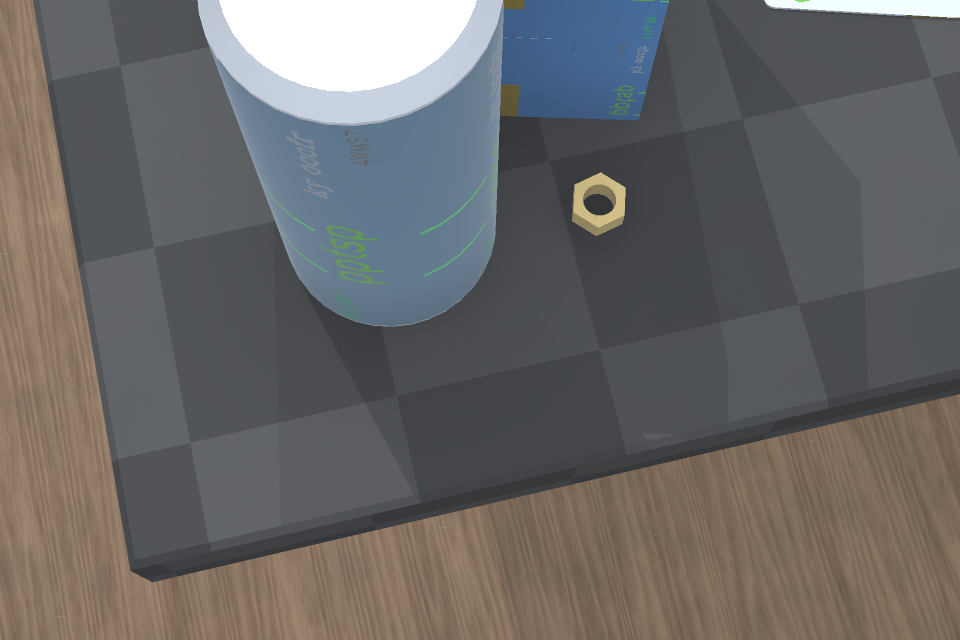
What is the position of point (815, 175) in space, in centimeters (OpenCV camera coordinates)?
(8.6, -3.7, 39.2)

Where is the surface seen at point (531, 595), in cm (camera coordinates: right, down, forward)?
(4.3, 23.2, 128.3)

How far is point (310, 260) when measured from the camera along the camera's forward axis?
0.342 m

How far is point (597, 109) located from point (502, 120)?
2.5 centimetres

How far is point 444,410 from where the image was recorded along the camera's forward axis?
1.229 feet

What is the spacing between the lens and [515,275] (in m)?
0.384

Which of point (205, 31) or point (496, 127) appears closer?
point (205, 31)

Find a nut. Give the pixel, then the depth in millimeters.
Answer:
(604, 189), 386 millimeters

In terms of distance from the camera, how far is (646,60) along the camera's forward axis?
1.184 feet

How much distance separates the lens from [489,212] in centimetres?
34.6

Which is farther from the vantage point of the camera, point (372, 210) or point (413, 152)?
point (372, 210)

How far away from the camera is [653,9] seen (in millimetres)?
336

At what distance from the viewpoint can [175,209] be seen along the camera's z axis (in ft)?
1.276

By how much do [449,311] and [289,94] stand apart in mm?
135

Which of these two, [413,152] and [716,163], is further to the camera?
[716,163]

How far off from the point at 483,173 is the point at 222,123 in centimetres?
10.8

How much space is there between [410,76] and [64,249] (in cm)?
117.0

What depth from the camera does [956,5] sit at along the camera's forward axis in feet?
1.326
